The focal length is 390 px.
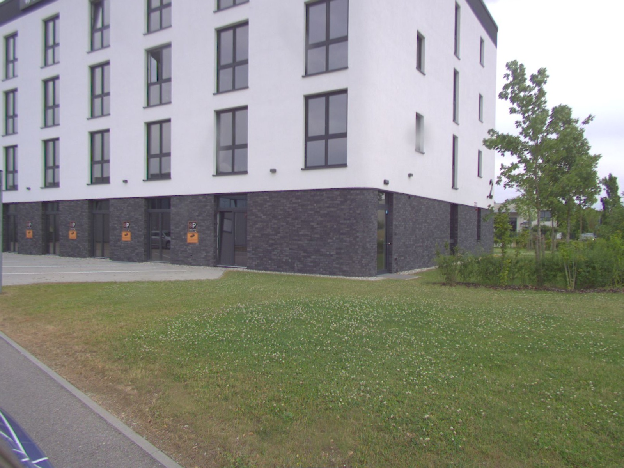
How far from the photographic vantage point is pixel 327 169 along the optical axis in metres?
13.2

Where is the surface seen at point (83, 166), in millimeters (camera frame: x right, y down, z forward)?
(-11444, -3270, 19628)

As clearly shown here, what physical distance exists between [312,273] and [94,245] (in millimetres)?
12698

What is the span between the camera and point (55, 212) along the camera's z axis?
70.1ft

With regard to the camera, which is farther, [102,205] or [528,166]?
[102,205]

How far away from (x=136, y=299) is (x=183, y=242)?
26.1 feet

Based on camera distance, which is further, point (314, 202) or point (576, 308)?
point (314, 202)

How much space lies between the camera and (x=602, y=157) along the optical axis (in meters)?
10.6

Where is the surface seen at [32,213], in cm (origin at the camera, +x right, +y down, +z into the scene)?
(-1554, -111, 2182)

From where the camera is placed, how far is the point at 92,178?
1965 cm

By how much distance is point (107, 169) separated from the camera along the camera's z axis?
63.5 ft

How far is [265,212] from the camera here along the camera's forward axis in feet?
47.4

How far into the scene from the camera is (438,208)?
56.9 feet

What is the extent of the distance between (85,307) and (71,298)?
1.40 meters

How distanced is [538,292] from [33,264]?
783 inches

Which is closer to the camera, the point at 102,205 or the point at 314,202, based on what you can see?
the point at 314,202

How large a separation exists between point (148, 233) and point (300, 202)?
814 cm

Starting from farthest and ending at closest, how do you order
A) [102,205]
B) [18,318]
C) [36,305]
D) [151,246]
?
[102,205]
[151,246]
[36,305]
[18,318]

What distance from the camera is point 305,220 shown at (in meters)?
13.6

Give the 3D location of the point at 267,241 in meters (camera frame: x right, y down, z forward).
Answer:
(-1.63, 0.25, 14.38)

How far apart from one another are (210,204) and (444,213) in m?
10.5

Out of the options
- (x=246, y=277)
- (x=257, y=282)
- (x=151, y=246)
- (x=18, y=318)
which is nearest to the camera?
(x=18, y=318)

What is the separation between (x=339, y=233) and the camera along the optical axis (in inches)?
510
